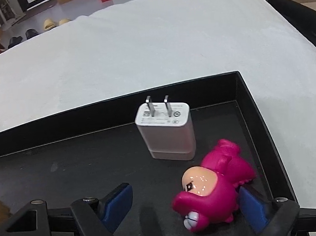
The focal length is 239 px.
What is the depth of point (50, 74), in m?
0.316
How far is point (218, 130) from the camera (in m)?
0.196
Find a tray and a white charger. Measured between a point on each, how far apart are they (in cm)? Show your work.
Tray: pixel (57, 166), depth ≈ 19.8 cm
White charger: pixel (166, 131), depth ≈ 15.9 cm
Gap in the image plane ≈ 11.2 cm
Depth gap = 19.8 - 15.9 = 3.9 cm
Total distance = √(gap in the image plane² + depth gap²) = √(11.2² + 3.9²) = 11.9 cm
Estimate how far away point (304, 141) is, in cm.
17.6
